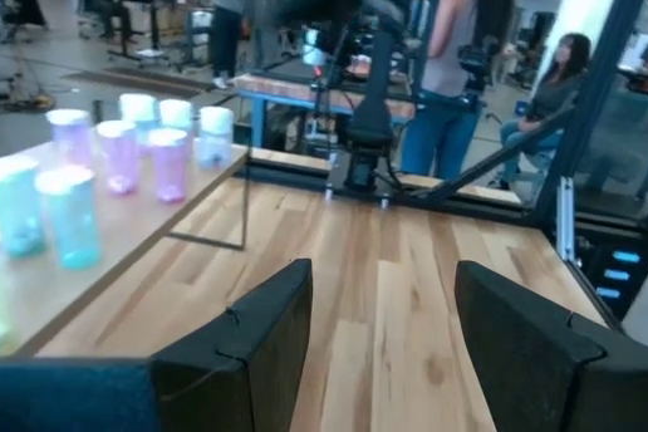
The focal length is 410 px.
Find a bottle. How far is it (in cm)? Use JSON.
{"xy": [65, 185], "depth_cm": 24.1}
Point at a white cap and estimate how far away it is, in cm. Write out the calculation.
Position in the image: (216, 116)
Edges: (200, 121), (232, 121)
Apparent span = 232 - 200 = 32 px
Actual span: about 3.4 cm
Depth = focal length * actual span / apparent span = 410 * 3.4 / 32 = 43.6 cm
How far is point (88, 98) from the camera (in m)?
3.388
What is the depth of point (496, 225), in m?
0.763
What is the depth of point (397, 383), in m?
0.405
